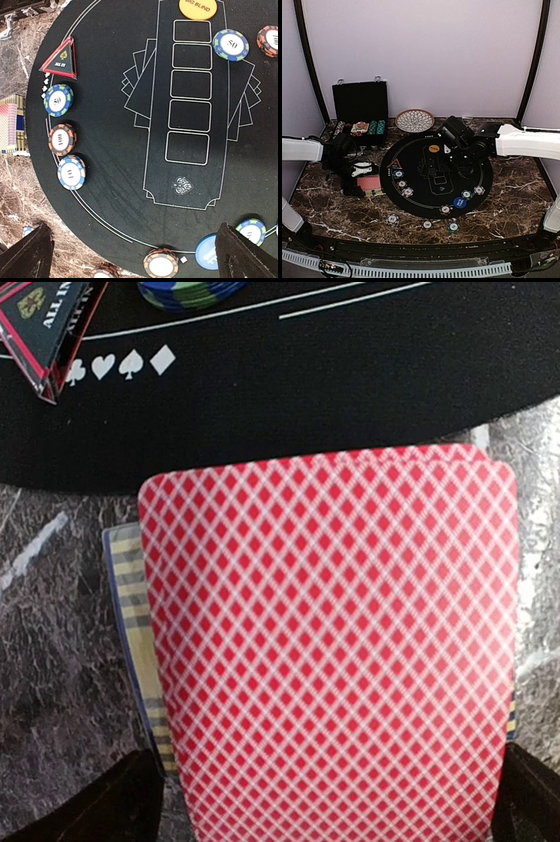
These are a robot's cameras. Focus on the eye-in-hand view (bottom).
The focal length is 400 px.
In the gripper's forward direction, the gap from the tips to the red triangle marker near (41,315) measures 5.9 cm.
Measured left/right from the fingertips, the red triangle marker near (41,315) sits 9.6 cm left.
